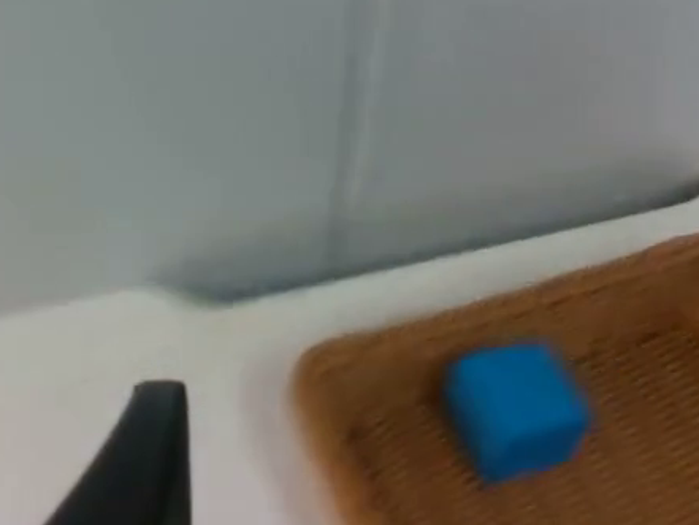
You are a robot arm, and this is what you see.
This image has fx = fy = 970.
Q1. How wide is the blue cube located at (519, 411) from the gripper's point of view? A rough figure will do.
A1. 0.07 m

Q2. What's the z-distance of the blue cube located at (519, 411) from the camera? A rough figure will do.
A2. 0.50 m

